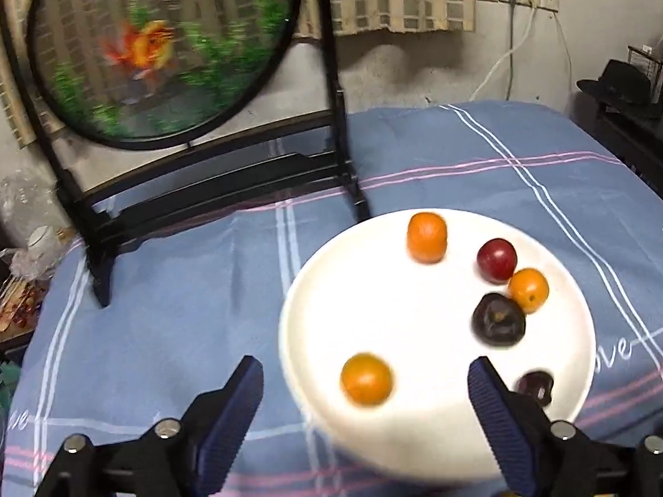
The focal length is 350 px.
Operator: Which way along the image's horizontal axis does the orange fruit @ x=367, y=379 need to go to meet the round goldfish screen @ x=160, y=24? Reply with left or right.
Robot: left
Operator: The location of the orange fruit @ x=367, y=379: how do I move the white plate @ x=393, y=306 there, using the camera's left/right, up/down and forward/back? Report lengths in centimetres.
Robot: left 2.3, down 4.1 and back 7.8
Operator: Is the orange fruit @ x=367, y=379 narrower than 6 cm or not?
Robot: yep
